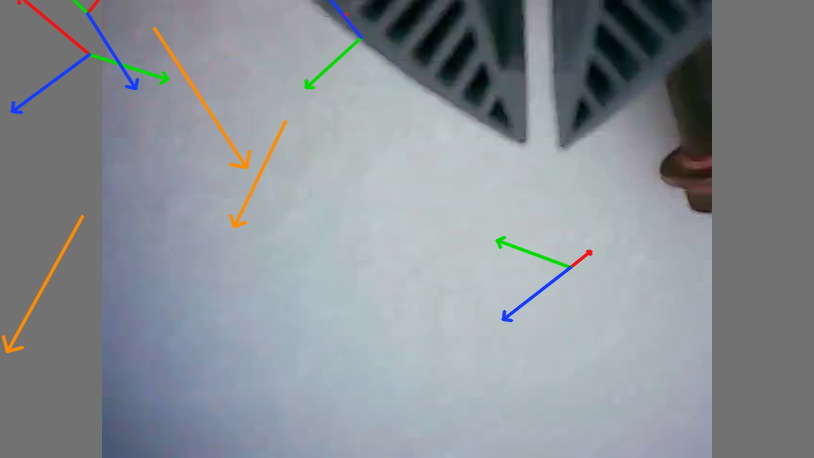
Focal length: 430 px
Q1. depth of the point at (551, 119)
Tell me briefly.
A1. Its depth is about 22.2 cm.

